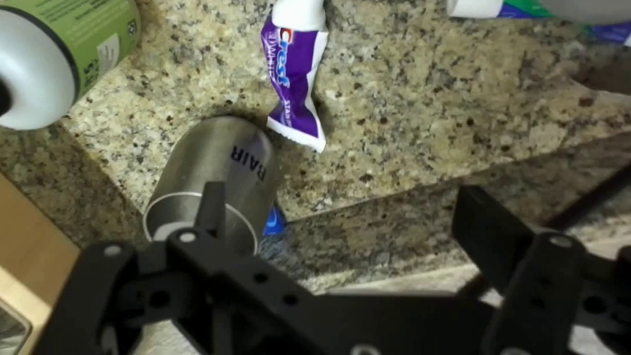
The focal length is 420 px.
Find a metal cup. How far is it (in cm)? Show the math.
Position in the image: (225, 164)
Endpoints: (162, 172), (275, 194)
Span in pixels = √((275 − 162)² + (194 − 172)²) = 115 px
Real span ≈ 8.3 cm
Depth = focal length × real span / span in pixels = 420 × 8.3 / 115 = 30.3 cm
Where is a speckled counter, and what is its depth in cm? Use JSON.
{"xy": [415, 118], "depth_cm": 32.1}
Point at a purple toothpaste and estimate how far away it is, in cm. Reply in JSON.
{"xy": [294, 79], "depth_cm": 30.4}
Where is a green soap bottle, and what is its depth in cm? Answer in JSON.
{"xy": [64, 44], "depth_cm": 22.5}
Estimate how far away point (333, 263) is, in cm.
34.4
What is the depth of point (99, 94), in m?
0.36
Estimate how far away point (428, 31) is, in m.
0.28
